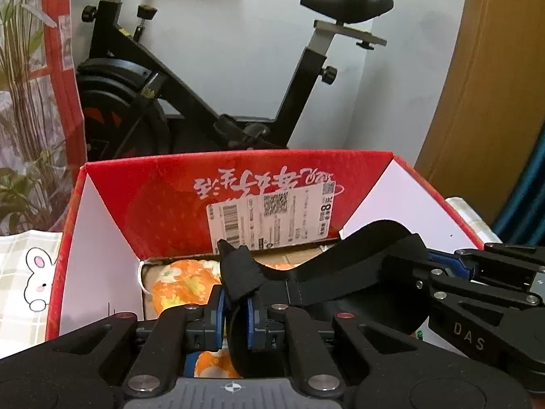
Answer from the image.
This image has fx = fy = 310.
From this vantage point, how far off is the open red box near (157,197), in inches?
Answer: The depth is 10 in.
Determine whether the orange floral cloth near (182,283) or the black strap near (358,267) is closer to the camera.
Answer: The black strap, it seems.
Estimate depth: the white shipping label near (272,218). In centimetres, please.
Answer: The depth is 30 cm.
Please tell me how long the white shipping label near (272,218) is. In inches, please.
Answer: My estimate is 5 in.
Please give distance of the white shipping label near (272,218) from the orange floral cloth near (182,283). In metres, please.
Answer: 0.11 m
